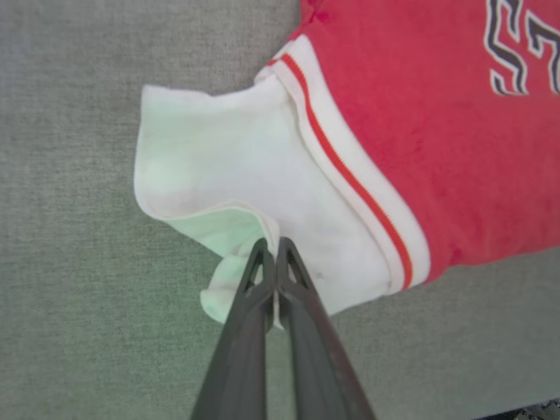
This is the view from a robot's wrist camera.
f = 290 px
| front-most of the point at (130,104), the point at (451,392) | point at (130,104) |
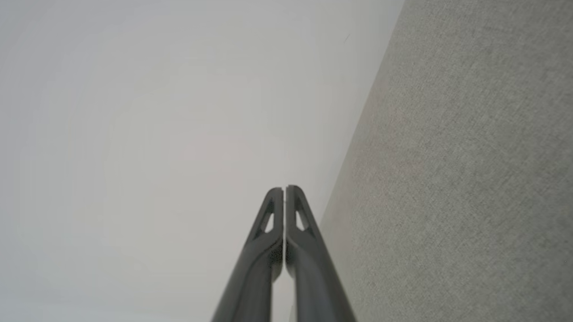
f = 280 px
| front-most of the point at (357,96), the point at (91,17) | point at (91,17) |
